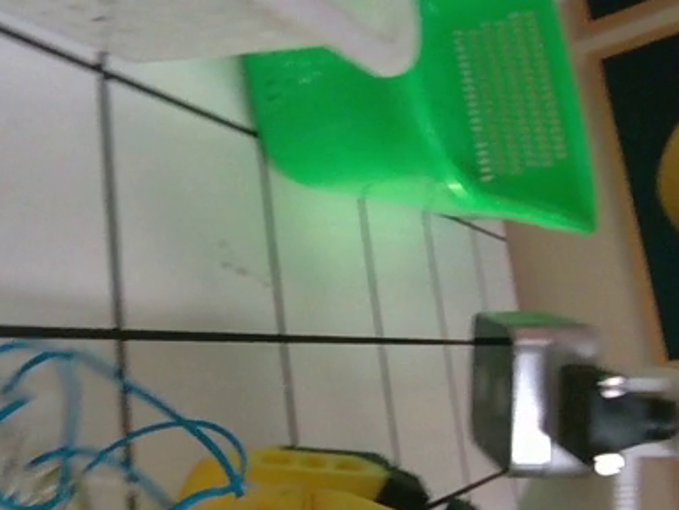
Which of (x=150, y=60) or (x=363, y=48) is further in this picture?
(x=150, y=60)

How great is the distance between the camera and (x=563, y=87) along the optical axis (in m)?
0.584

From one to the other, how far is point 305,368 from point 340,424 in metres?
0.039

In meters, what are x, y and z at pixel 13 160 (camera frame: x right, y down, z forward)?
(-0.104, -0.030, 0.215)

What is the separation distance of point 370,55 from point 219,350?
0.135m

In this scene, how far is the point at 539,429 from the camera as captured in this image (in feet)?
0.595

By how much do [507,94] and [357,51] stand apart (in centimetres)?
42.1

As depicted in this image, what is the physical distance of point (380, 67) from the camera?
22.1 centimetres

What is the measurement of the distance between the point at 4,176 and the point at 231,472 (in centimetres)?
11.6

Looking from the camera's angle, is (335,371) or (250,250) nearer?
(250,250)

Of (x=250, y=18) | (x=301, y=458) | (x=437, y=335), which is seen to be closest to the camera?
(x=250, y=18)

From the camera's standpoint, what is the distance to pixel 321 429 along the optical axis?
335 mm

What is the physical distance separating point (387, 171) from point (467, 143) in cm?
30.8

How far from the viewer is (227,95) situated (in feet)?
1.069

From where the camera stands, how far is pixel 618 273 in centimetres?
69.5

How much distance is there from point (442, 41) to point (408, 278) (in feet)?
0.808

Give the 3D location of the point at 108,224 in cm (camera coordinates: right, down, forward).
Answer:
(-8.3, -1.1, 24.4)

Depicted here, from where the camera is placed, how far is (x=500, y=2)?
59.8 cm

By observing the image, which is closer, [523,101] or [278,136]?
[278,136]

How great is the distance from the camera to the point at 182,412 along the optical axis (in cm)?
25.6

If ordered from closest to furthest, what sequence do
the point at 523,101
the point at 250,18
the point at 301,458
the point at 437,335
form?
the point at 250,18
the point at 301,458
the point at 437,335
the point at 523,101

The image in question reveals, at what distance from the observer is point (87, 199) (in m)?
0.238

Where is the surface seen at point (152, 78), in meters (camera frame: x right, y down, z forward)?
(-0.077, -0.072, 0.282)
